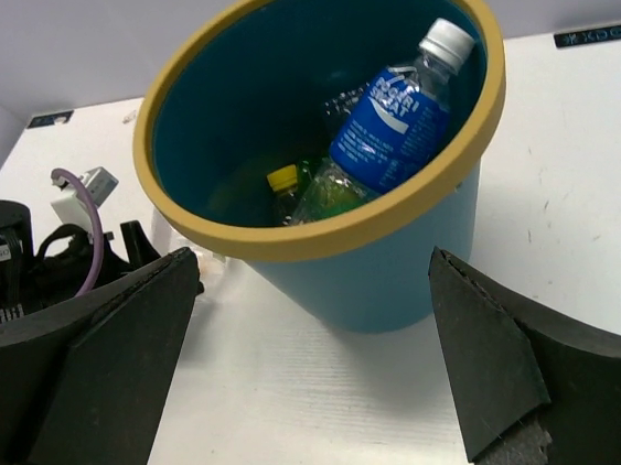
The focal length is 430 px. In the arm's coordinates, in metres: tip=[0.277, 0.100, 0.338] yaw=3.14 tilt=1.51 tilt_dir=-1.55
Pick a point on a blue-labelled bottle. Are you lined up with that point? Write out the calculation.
Blue-labelled bottle: pixel (391, 136)
Going straight down, the gripper lands at: (423, 420)
Offset right in the image ≈ 0.023 m, ignoring height (the point only appears left of the landing spot because of the viewpoint)
Offset up in the image ≈ 0.126 m
Image right, in the arm's axes = (cos(yaw), sin(yaw)) = (cos(3.14), sin(3.14)) = (-1.000, 0.002)
Image up, in the arm's axes = (-sin(yaw), cos(yaw)) = (-0.002, -1.000)
Move = offset right · image right + offset up · image up = 0.023 · (-1.000, 0.002) + 0.126 · (-0.002, -1.000) = (-0.023, -0.126) m
New position = tip + move = (0.277, 0.100) + (-0.023, -0.126) = (0.254, -0.026) m
Length of the move = √((-0.023)² + (-0.126)²) = 0.128 m
Lined up (within 0.02 m)? 0.128 ≥ 0.02, so no
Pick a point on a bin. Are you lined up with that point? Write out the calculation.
Bin: pixel (228, 114)
Going straight down, the gripper lands at: (423, 420)
Offset right in the image ≈ -0.121 m
Offset up in the image ≈ 0.220 m
Image right, in the arm's axes = (cos(yaw), sin(yaw)) = (cos(3.14), sin(3.14)) = (-1.000, 0.002)
Image up, in the arm's axes = (-sin(yaw), cos(yaw)) = (-0.002, -1.000)
Move = offset right · image right + offset up · image up = -0.121 · (-1.000, 0.002) + 0.220 · (-0.002, -1.000) = (0.121, -0.220) m
New position = tip + move = (0.277, 0.100) + (0.121, -0.220) = (0.398, -0.120) m
Length of the move = √(0.121² + (-0.220)²) = 0.251 m
Lined up (within 0.02 m)? 0.251 ≥ 0.02, so no
